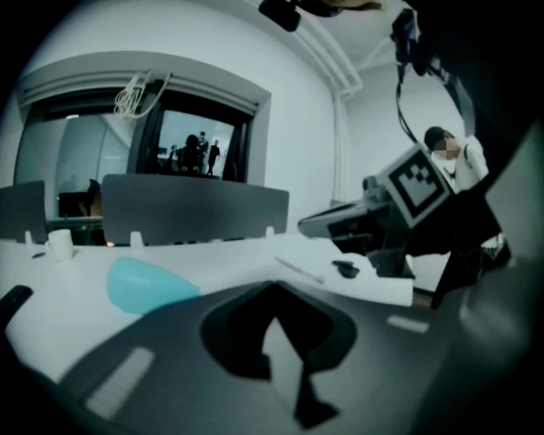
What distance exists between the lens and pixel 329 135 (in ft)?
4.295

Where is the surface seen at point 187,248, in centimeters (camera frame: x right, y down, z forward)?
(-30.5, 11.0, 40.0)

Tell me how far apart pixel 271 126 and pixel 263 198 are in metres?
0.572

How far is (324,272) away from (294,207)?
0.725 metres

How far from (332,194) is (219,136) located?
1388mm

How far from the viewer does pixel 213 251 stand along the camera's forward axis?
410mm

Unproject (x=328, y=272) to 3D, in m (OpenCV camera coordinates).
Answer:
(0.155, 0.154, 0.327)

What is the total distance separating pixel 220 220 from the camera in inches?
18.99

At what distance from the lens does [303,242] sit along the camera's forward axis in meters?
0.601

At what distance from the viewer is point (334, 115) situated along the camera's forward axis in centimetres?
137.8

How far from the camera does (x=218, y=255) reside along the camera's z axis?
38.4cm

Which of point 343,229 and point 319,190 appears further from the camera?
point 319,190

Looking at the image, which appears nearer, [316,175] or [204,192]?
[204,192]

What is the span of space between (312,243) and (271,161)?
57.9cm

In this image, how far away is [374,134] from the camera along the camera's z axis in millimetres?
1240

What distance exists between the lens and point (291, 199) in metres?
0.984

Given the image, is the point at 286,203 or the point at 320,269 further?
the point at 286,203
